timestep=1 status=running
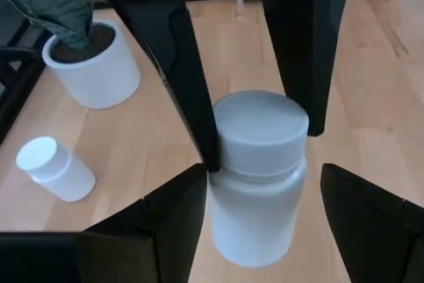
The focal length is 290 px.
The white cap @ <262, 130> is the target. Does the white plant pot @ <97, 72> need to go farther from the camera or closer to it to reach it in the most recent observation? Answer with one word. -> Closer.
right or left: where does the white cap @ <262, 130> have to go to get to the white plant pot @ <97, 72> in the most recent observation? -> Left.
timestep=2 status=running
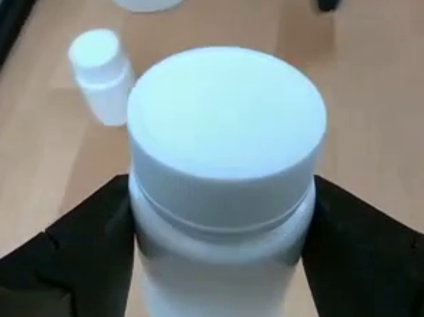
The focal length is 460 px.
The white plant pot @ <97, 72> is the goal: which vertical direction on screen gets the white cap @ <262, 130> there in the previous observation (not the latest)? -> Up.
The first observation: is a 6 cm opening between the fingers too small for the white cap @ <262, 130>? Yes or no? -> No.
